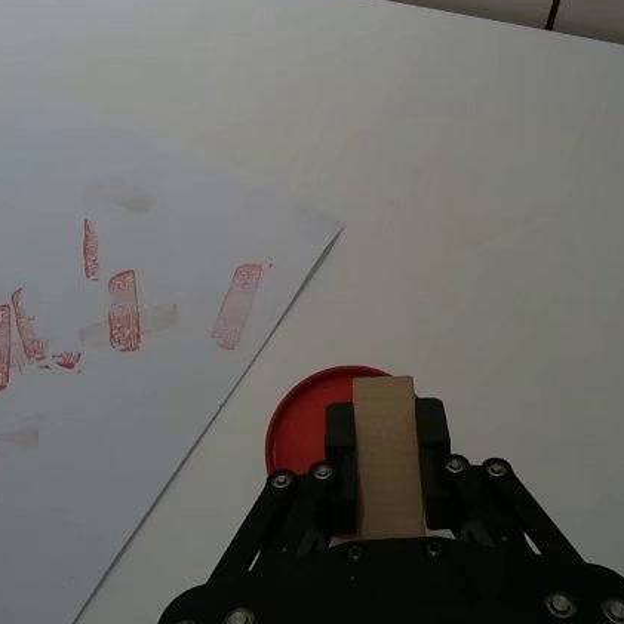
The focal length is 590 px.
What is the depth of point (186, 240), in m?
0.283
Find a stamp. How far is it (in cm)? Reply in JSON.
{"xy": [384, 454], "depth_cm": 15.2}
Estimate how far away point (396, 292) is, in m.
0.269
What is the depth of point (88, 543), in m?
0.209
